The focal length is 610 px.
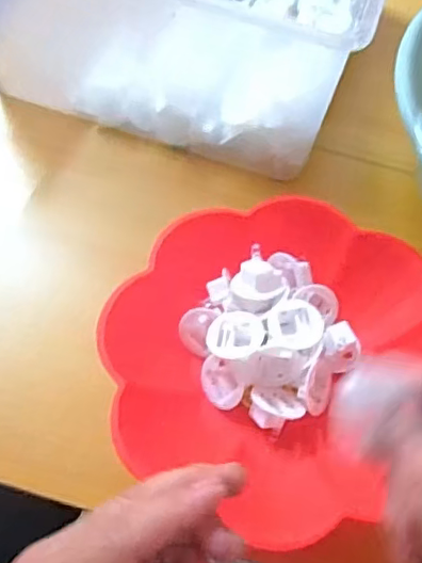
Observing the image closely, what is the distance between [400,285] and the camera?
0.37 metres

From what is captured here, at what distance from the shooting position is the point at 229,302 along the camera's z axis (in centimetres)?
37.5

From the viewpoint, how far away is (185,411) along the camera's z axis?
35.5 centimetres

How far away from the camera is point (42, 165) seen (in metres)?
0.46

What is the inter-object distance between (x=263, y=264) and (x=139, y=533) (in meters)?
0.20

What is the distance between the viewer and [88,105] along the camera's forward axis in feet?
1.53

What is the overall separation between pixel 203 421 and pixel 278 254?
114 millimetres

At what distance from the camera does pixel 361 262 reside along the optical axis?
380 mm

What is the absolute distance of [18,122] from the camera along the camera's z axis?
483 millimetres

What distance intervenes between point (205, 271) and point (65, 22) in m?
0.24

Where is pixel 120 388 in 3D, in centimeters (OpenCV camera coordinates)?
(-4.6, 5.6, 32.4)

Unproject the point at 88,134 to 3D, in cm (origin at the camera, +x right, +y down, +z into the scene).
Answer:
(-9.1, -11.2, 47.6)

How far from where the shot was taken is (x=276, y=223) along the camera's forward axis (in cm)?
38.7

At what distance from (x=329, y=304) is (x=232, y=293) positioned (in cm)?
6.3

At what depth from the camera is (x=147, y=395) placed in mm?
344

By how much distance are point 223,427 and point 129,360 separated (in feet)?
0.22

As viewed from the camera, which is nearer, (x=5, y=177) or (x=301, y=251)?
(x=301, y=251)

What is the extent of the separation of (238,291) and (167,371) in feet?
0.21

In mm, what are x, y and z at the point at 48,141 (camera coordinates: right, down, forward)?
(-120, -106, 474)
